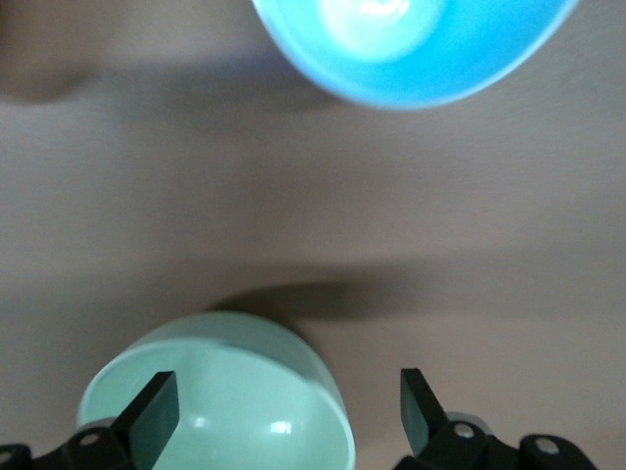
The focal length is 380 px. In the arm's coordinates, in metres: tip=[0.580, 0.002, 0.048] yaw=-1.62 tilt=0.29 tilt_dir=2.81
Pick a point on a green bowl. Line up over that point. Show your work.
Green bowl: pixel (261, 403)
Going straight down, the gripper lands at: (292, 364)
Gap right in the picture ~ -0.026 m
Gap up in the picture ~ -0.065 m
Picture right, in the arm's axes = (cos(yaw), sin(yaw)) = (cos(-1.62), sin(-1.62)) = (-0.049, -0.999)
Picture up, in the arm's axes = (-sin(yaw), cos(yaw)) = (0.999, -0.049)
Move = gap right * picture right + gap up * picture up = -0.026 * (-0.049, -0.999) + (-0.065) * (0.999, -0.049) = (-0.064, 0.029) m
Goal = tip + move = (0.580, 0.002) + (-0.064, 0.029) = (0.516, 0.031) m
Distance to move = sqrt((-0.064)**2 + 0.029**2) = 0.070 m
Already lined up (within 0.02 m)? 0.070 >= 0.02, so no
